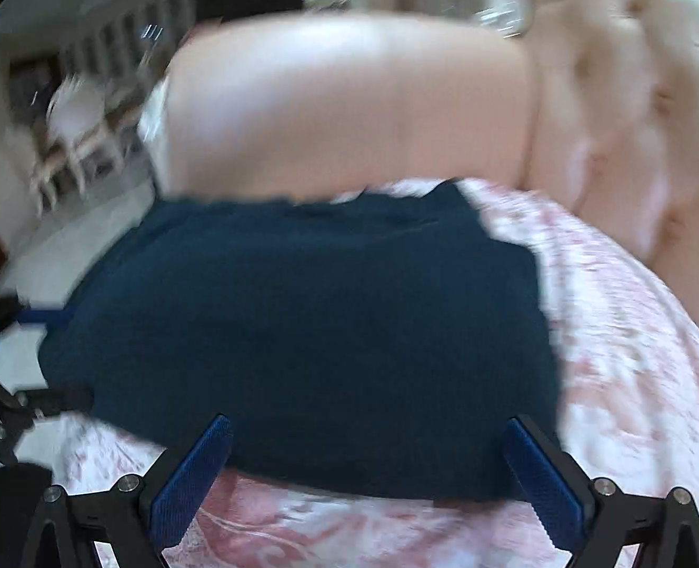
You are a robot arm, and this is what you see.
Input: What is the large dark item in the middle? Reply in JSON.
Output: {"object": "dark cloth, possibly a folded garment"}
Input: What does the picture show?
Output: A gripper with blue pads is in front of a dark piece of fabric laid on a pink-and-white patterned surface, with a pale pink tufted backrest behind and chairs in the blurry background.
Input: The spot at pixel (295, 110) is how far from the camera? [cm] No need to be exact. Leave out the unit.
Output: 30
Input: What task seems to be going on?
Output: The robot seems to be handling or folding a piece of clothing.
